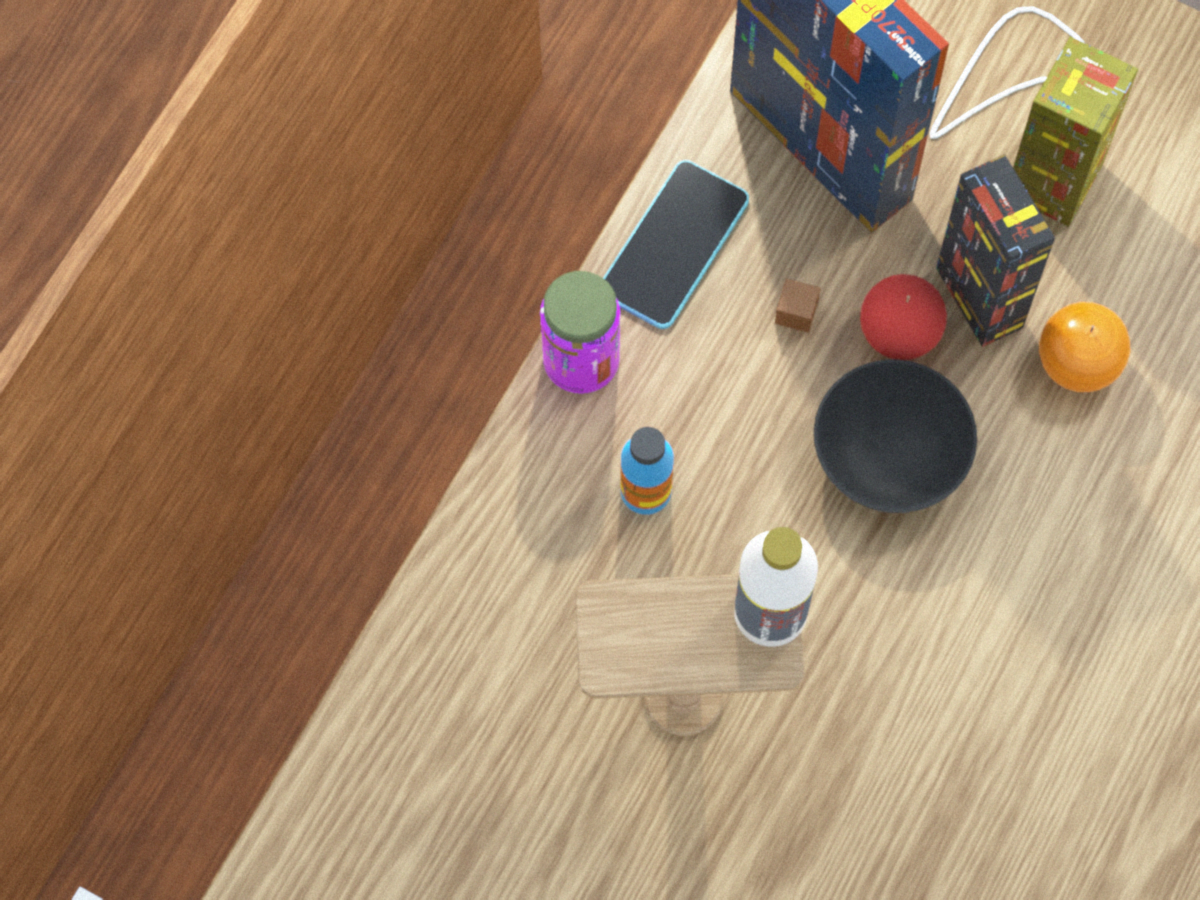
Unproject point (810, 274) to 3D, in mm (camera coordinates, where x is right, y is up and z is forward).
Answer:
(192, 160, 2556)

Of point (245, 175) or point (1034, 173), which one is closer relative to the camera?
point (1034, 173)

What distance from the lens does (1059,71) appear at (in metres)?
2.417

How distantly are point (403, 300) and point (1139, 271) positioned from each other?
114.1 cm

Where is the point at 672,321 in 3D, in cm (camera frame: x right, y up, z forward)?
(6.5, 11.6, 253.3)

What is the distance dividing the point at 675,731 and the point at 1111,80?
673mm

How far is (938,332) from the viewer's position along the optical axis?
2482 mm

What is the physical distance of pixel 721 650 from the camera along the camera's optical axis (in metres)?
2.229

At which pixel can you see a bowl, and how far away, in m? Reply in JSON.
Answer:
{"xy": [895, 436], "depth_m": 2.496}

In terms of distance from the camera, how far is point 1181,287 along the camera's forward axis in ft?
8.367

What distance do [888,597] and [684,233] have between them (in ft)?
1.270

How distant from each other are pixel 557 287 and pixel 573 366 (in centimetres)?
7.9

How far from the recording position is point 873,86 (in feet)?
7.701

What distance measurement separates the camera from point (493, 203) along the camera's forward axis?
3489mm

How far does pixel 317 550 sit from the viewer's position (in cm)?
333.1

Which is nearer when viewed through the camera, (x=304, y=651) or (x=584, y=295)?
(x=584, y=295)

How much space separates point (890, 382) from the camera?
2494mm

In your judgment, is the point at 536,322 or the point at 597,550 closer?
the point at 597,550
